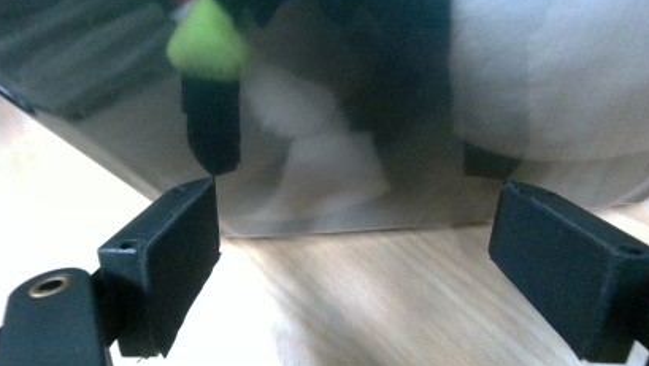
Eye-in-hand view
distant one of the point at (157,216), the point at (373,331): the point at (373,331)
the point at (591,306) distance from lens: 7cm
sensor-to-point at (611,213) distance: 11cm
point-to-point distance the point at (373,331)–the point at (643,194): 9cm
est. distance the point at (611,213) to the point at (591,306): 6cm
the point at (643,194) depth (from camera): 10cm
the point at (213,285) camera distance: 14cm
